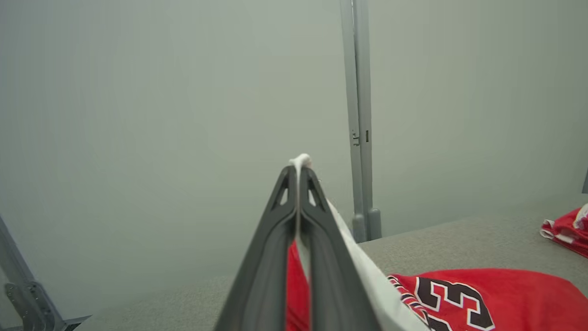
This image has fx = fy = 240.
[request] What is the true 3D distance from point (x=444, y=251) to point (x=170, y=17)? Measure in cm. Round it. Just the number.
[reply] 65
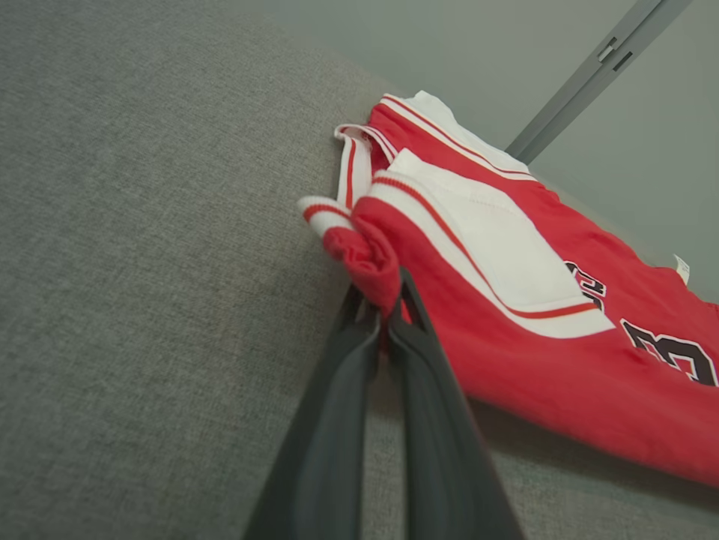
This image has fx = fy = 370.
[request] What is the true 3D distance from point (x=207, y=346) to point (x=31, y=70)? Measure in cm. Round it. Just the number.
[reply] 14
